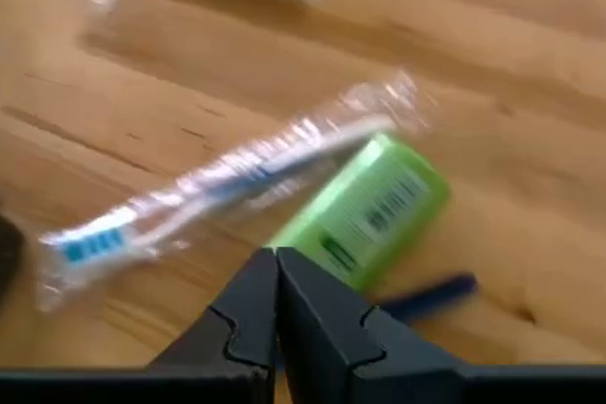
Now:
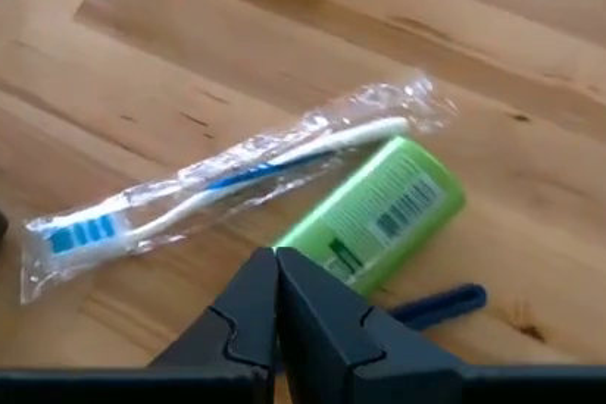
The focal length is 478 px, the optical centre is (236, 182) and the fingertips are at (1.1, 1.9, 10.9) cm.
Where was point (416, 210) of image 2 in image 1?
[404, 206]
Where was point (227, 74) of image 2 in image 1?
[221, 88]
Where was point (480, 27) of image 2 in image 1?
[459, 26]
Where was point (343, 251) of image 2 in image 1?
[336, 249]
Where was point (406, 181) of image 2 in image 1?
[392, 178]
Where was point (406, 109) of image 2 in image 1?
[390, 109]
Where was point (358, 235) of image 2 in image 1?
[349, 232]
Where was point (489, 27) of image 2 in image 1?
[467, 25]
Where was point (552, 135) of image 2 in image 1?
[536, 126]
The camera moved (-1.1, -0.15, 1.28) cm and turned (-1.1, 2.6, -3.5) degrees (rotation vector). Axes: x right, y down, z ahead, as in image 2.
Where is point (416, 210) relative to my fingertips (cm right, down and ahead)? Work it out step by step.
Same point in image 1: (404, 206)
Lens distortion: small
With the camera's turn undone = (404, 206) rotated by (1.1, -2.6, 3.5) degrees = (378, 206)
Disparity in x = 378 − 416 = -38 px
Pixels from centre = 378 − 236 = 142 px
Depth = (focal length × move right − pixels from centre × move ahead) / disparity = (478 × (-1.1) − 142 × 1.28) / (-38) = (-525.8 − 181.76) / (-38) = -707.56 / (-38) = 18.6 cm
Right of the camera = (x − centre x) × depth / focal length = (416 − 236) × 18.6 / 478 = 7.0 cm
Down from the camera = (y − centre y) × depth / focal length = (210 − 182) × 18.6 / 478 = 1.1 cm
From the fingertips = (right, down, depth) − fingertips = (7.0, 1.1, 18.6) − (1.1, 1.9, 10.9) = (5.9, -0.8, 7.7) cm
Is that point where the fingertips would close? no
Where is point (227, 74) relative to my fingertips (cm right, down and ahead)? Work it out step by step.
Same point in image 1: (221, 88)
Lens distortion: small
With the camera's turn undone = (221, 88) rotated by (1.1, -2.6, 3.5) degrees = (205, 77)
Disparity in x = 205 − 227 = -22 px
Pixels from centre = 205 − 236 = -31 px
Depth = (focal length × move right − pixels from centre × move ahead) / disparity = (478 × (-1.1) − (-31) × 1.28) / (-22) = (-525.8 − (-39.68)) / (-22) = -486.12 / (-22) = 22.1 cm
Right of the camera = (x − centre x) × depth / focal length = (227 − 236) × 22.1 / 478 = -0.4 cm
Down from the camera = (y − centre y) × depth / focal length = (74 − 182) × 22.1 / 478 = -5.0 cm
From the fingertips = (right, down, depth) − fingertips = (-0.4, -5.0, 22.1) − (1.1, 1.9, 10.9) = (-1.5, -6.9, 11.2) cm
Is that point where the fingertips would close? no
